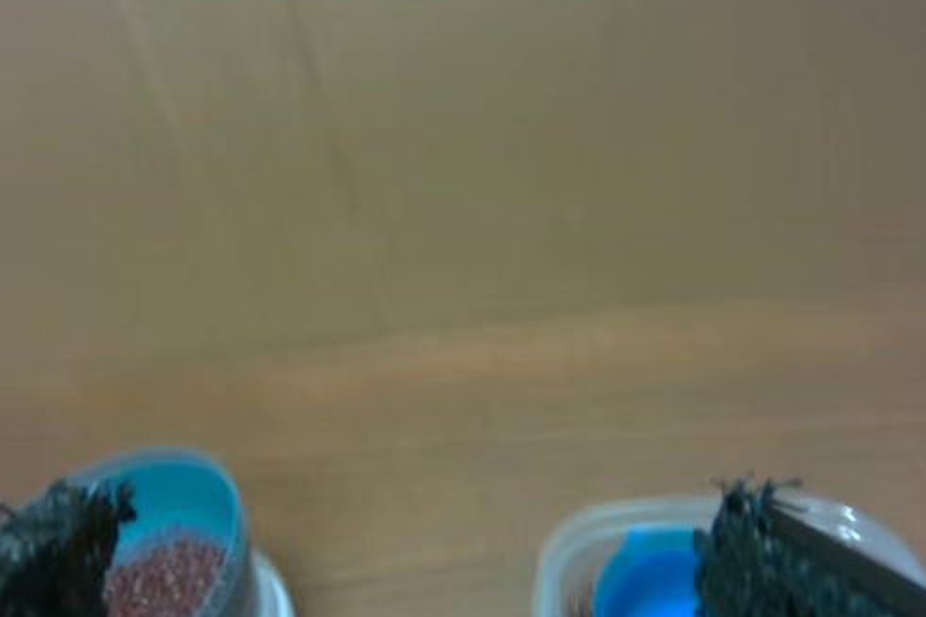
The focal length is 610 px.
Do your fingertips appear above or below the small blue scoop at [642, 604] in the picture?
above
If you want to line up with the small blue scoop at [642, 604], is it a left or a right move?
right
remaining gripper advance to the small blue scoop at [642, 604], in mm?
133
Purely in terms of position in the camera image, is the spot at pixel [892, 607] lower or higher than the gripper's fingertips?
lower
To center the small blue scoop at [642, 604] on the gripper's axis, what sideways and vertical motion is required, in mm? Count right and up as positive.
107, -183
